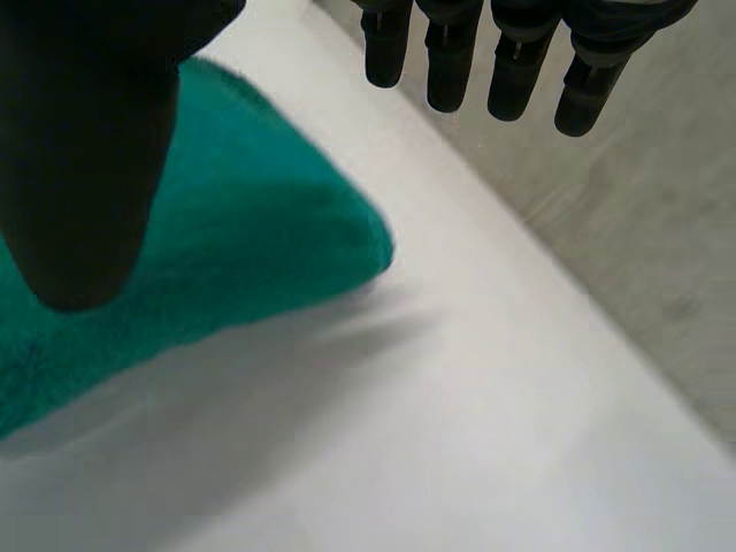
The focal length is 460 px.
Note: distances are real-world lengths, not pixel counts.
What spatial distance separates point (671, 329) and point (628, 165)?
0.685 feet

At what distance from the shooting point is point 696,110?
0.510m

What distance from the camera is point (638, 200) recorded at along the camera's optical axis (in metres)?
0.556

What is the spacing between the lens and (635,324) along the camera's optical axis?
565 mm

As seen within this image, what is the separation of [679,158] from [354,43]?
0.492 metres

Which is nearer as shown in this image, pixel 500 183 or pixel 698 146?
pixel 698 146

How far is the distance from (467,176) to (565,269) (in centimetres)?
16.9

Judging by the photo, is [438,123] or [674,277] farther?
[438,123]

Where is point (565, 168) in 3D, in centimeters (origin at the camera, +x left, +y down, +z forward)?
(-27.0, -13.9, 60.5)

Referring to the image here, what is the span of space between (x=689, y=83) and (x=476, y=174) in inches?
10.00

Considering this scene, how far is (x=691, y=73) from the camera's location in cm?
50.9

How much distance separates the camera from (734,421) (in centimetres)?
51.4

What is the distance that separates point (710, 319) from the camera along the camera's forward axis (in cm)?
52.4

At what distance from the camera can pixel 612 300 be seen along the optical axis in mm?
579

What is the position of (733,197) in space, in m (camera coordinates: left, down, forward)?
(-0.410, -0.084, 0.499)

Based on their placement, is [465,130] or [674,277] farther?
[465,130]

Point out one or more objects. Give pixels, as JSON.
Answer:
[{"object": "green cloth", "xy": [220, 265]}]

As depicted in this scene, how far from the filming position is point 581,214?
0.599 metres
